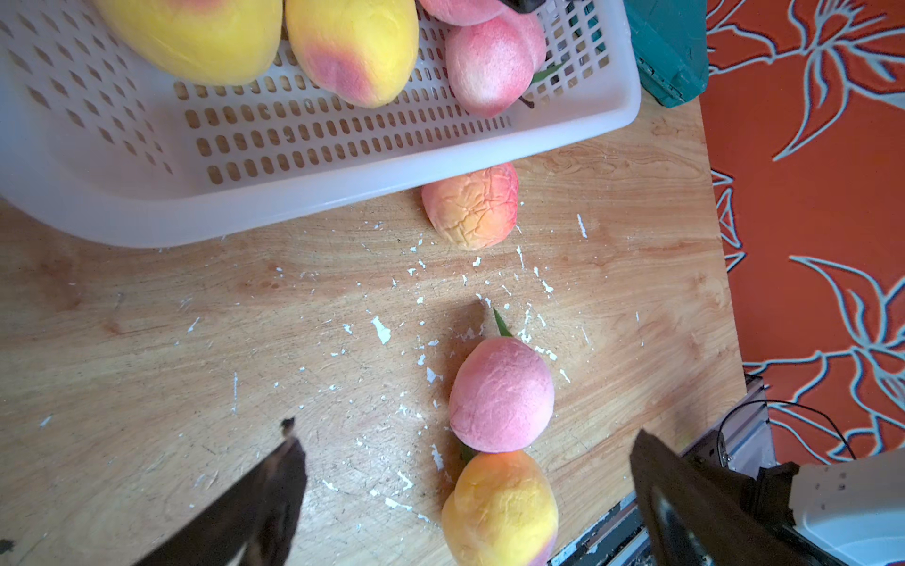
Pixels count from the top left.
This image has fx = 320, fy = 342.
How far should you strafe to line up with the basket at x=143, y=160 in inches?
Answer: 5.5 inches to the left.
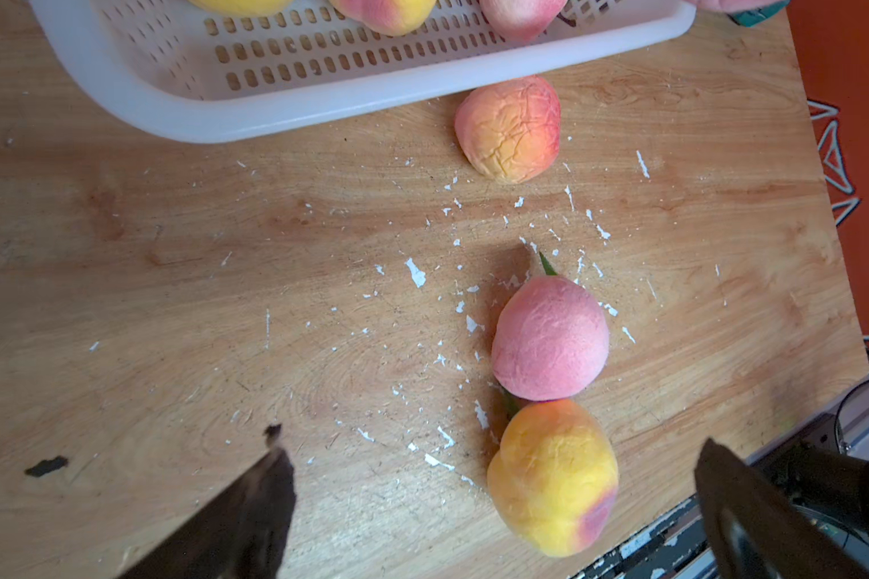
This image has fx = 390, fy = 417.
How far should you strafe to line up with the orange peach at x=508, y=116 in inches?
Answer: 0.7 inches to the right.
